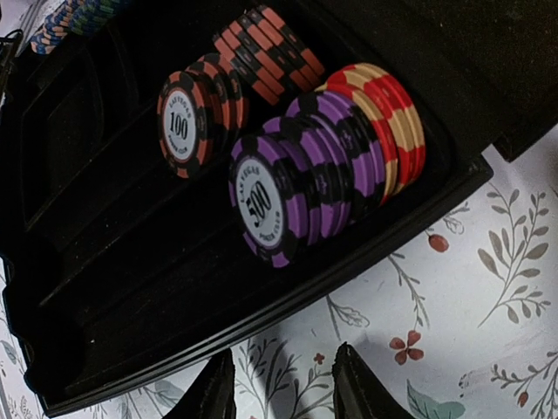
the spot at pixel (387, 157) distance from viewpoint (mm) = 65
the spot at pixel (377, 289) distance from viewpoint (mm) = 97
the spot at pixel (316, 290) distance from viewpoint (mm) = 71
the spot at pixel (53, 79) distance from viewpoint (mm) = 150
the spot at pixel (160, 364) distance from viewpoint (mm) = 79
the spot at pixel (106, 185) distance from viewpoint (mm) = 119
